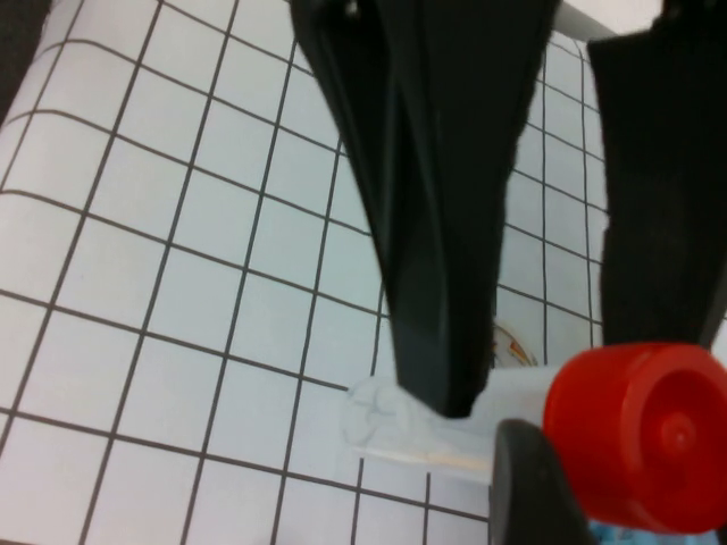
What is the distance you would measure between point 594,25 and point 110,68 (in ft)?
1.38

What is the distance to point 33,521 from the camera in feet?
0.91

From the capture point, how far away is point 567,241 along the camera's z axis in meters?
0.49

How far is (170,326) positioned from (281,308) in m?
0.06

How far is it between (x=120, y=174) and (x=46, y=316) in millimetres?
83

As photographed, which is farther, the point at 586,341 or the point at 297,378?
the point at 586,341

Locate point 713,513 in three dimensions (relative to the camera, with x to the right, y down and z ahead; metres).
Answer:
(0.055, 0.036, 0.105)

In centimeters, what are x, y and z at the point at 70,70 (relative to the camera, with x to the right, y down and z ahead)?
(-14.6, -10.8, 35.7)

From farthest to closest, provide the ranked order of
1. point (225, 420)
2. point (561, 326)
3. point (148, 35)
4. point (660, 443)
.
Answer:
point (561, 326), point (148, 35), point (225, 420), point (660, 443)

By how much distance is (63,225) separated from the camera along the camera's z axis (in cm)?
32.8

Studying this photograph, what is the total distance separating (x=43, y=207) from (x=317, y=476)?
7.28 inches

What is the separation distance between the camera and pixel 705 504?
0.10 meters

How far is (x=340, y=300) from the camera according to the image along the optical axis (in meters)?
0.39

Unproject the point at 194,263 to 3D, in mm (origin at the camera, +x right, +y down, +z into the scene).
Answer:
(-82, -8, 353)

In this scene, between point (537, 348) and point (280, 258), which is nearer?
point (280, 258)

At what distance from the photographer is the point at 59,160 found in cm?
33.7

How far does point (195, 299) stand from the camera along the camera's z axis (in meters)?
0.35

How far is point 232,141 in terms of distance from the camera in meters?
0.39

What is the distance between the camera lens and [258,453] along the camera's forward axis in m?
0.33

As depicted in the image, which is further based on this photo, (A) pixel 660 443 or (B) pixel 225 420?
(B) pixel 225 420

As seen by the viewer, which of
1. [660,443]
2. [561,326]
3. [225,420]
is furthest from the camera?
[561,326]

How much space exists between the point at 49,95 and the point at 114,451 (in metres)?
0.18

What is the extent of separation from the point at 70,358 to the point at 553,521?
27.4cm
